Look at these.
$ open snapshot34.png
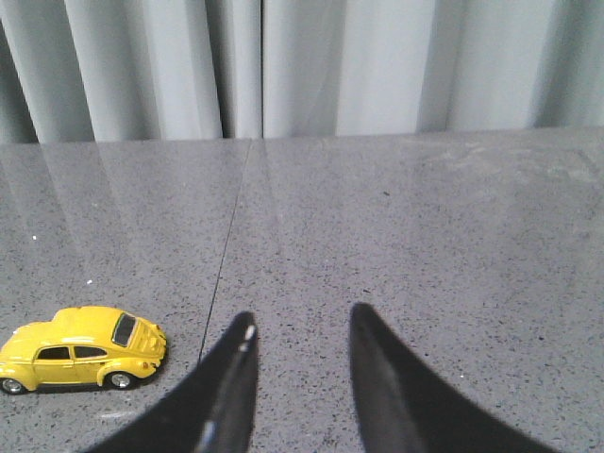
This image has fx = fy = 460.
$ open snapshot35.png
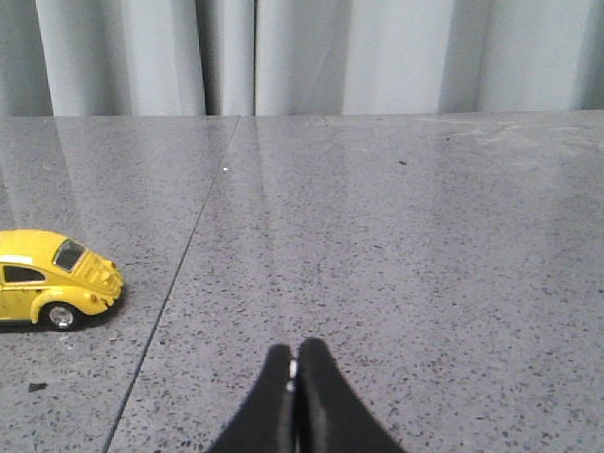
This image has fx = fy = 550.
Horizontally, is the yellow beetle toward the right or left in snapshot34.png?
left

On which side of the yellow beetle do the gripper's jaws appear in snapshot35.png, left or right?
right

